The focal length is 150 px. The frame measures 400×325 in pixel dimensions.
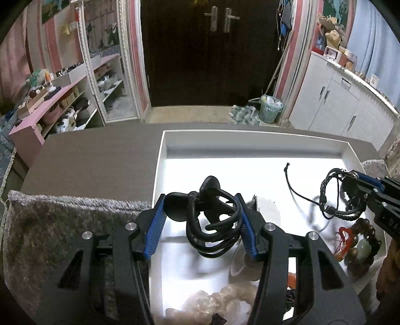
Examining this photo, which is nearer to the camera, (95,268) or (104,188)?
(95,268)

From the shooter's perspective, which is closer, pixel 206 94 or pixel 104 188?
pixel 104 188

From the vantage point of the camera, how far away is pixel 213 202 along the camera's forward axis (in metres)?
0.11

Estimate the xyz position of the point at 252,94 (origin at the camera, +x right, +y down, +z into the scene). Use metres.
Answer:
(0.618, -0.760, 1.616)

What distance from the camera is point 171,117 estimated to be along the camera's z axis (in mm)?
1561

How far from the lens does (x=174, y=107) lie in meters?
1.68

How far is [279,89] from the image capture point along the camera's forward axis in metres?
1.47

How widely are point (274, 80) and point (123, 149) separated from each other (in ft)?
5.97

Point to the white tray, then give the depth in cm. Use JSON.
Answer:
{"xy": [250, 147], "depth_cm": 19.4}

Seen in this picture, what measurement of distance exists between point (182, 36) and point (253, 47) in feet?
2.29

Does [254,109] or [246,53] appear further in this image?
[254,109]

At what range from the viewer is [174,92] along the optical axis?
5.165ft

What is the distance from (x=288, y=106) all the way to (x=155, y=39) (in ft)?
4.96

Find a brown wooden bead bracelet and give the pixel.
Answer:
(362, 245)

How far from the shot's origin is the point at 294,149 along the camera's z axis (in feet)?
0.66

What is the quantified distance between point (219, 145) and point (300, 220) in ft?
0.45

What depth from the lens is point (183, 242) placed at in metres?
0.13

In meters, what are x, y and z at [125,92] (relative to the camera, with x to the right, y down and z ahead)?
(-1.018, -0.915, 1.776)

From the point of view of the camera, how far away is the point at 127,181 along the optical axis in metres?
0.17
